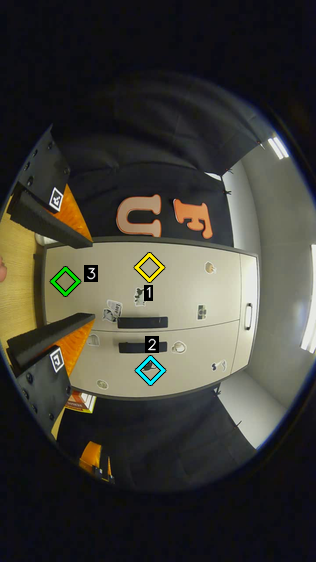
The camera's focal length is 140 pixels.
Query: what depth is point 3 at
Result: 0.339 m
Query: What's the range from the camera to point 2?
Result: 0.365 m
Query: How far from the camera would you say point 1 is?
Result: 0.381 m
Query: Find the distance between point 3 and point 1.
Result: 0.291 m
